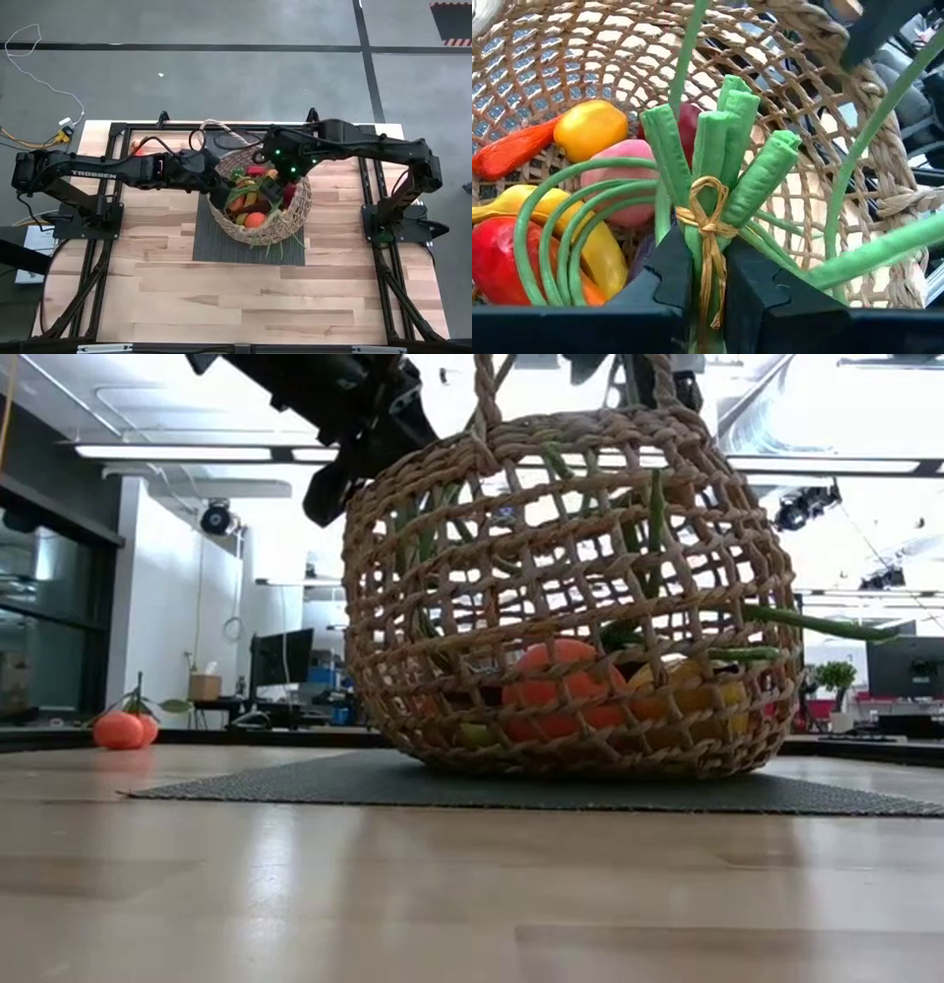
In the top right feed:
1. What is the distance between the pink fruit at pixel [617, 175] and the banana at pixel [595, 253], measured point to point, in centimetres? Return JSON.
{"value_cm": 5.9}
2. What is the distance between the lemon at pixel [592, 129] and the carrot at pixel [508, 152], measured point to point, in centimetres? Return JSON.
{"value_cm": 7.1}
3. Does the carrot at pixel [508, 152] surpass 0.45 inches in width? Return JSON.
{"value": true}
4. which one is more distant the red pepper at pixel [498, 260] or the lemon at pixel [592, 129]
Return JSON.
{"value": "lemon"}
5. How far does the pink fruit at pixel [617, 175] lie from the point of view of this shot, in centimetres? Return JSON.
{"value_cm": 24.8}
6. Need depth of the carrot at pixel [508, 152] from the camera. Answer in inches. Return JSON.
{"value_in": 10.7}
